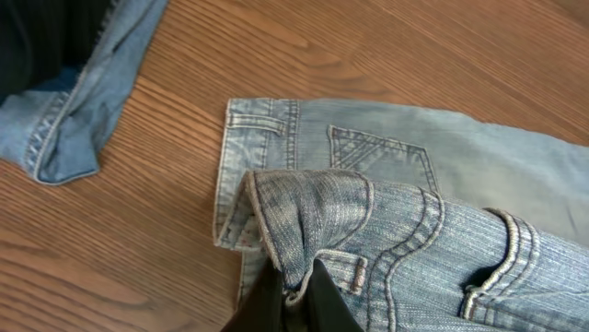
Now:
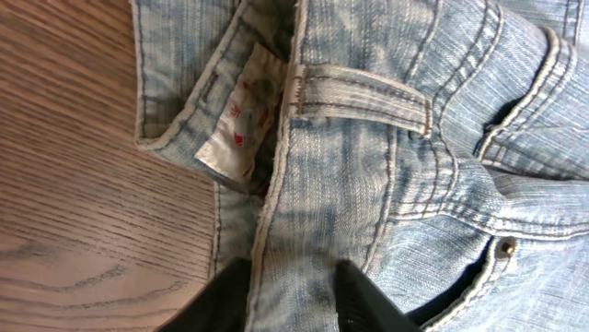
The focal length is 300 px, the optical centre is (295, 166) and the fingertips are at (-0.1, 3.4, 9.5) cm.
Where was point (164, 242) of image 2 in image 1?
[221, 305]
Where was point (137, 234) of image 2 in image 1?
[207, 299]
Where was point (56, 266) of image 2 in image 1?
[158, 318]
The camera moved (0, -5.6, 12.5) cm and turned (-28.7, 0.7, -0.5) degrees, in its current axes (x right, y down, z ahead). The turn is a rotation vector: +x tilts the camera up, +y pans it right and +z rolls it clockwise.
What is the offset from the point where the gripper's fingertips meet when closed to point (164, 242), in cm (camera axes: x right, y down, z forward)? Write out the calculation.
Same point in image 1: (221, 305)
Lens distortion: small
With the camera's turn undone = (221, 305) rotated by (28.7, -0.7, 0.5) degrees = (223, 145)
Disparity in y = 145 - 242 = -97 px
Pixels from centre = 145 - 166 = -21 px
Depth = (focal length × move down - pixels from centre × move ahead) / disparity = (300 × (-5.6) - (-21) × 12.5) / (-97) = (-1680 - (-262.5)) / (-97) = -1417.5 / (-97) = 14.6 cm
Right of the camera = (x - centre x) × depth / focal length = (164 - 295) × 14.6 / 300 = -6.4 cm
Down from the camera = (y - centre y) × depth / focal length = (242 - 166) × 14.6 / 300 = 3.7 cm
Offset = (right, down, depth) - fingertips = (-6.4, 3.7, 14.6) - (-0.1, 3.4, 9.5) = (-6.3, 0.3, 5.1) cm
Would closing now pinch that exact spot? no
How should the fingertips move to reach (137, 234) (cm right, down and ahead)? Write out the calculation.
Same point in image 1: (207, 299)
Lens distortion: small
With the camera's turn undone = (207, 299) rotated by (28.7, -0.7, 0.5) degrees = (210, 140)
Disparity in y = 140 - 234 = -94 px
Pixels from centre = 140 - 166 = -26 px
Depth = (focal length × move down - pixels from centre × move ahead) / disparity = (300 × (-5.6) - (-26) × 12.5) / (-94) = (-1680 - (-325)) / (-94) = -1355 / (-94) = 14.4 cm
Right of the camera = (x - centre x) × depth / focal length = (137 - 295) × 14.4 / 300 = -7.6 cm
Down from the camera = (y - centre y) × depth / focal length = (234 - 166) × 14.4 / 300 = 3.3 cm
Offset = (right, down, depth) - fingertips = (-7.6, 3.3, 14.4) - (-0.1, 3.4, 9.5) = (-7.5, -0.1, 4.9) cm
Would closing now pinch that exact spot? no
